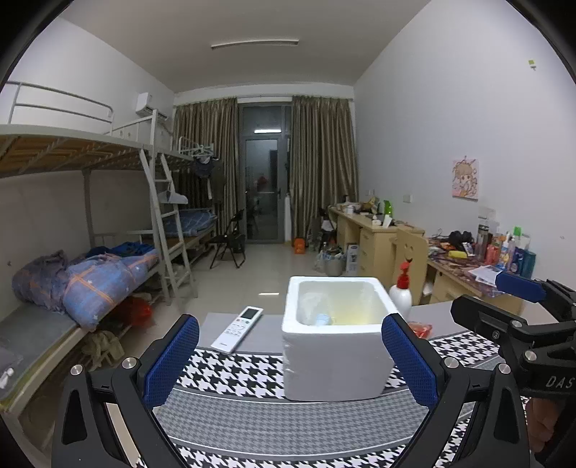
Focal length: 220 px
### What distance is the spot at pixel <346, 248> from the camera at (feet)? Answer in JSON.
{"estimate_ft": 9.0}

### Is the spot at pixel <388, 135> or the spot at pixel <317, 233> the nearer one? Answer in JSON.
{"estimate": "spot at pixel <388, 135>"}

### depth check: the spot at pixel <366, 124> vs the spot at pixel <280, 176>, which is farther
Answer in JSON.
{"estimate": "spot at pixel <280, 176>"}

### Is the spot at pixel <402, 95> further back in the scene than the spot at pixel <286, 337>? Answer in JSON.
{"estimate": true}

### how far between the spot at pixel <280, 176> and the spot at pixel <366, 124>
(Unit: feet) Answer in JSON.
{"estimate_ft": 5.7}

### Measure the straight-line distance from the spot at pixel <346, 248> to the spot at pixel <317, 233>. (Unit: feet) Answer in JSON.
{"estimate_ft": 2.9}

